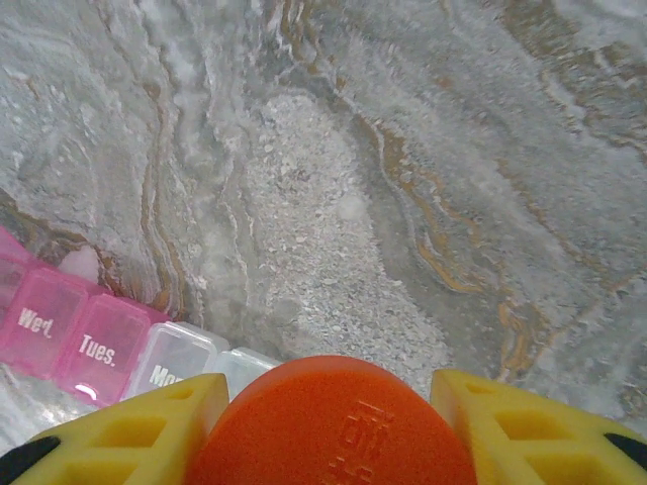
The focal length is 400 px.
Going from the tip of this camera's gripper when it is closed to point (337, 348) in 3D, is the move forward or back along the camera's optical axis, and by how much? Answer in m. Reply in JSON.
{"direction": "forward", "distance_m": 0.078}

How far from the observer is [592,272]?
6.70 inches

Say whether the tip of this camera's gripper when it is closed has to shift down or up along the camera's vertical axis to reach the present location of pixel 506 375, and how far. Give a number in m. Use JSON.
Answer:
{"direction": "down", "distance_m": 0.021}

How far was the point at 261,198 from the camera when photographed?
0.597 feet

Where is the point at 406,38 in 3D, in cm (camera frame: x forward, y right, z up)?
(18.9, 3.9, 9.8)

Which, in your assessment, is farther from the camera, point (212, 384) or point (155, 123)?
point (155, 123)

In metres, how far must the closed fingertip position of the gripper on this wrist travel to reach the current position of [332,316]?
0.080

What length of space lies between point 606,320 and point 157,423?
0.179 metres

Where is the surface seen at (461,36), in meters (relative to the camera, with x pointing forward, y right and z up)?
(0.188, 0.065, 0.099)

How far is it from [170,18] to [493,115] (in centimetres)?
16.6

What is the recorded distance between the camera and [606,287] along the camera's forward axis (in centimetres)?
16.9

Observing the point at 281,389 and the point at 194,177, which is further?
the point at 194,177

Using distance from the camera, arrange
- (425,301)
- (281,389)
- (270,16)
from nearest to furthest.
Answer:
(281,389)
(425,301)
(270,16)

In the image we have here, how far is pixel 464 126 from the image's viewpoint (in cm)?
18.2

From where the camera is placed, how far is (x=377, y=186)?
0.591 feet

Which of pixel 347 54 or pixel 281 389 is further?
pixel 347 54

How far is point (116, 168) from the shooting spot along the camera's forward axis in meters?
0.187

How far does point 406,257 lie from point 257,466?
0.409ft

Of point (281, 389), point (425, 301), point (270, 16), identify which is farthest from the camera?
point (270, 16)

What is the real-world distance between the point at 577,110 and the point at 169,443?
20.6 cm

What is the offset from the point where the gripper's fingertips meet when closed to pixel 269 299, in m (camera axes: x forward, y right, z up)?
(0.082, -0.026, 0.010)

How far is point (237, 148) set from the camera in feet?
0.610

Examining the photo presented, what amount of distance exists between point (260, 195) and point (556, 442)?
148 mm

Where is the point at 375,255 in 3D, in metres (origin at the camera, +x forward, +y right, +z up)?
(0.176, 0.023, -0.005)

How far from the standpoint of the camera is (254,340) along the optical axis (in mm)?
174

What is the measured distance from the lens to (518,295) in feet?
0.559

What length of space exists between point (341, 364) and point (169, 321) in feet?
0.344
